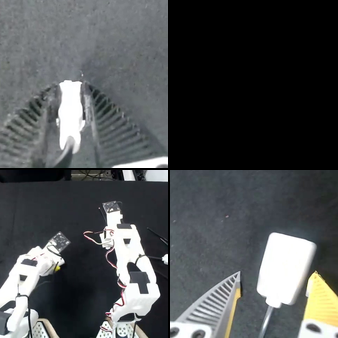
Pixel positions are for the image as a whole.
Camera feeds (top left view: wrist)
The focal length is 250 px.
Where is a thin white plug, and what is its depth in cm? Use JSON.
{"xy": [70, 114], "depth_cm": 11.5}
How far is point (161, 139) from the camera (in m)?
0.146
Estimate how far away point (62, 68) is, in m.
0.137
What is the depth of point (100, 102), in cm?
11.3
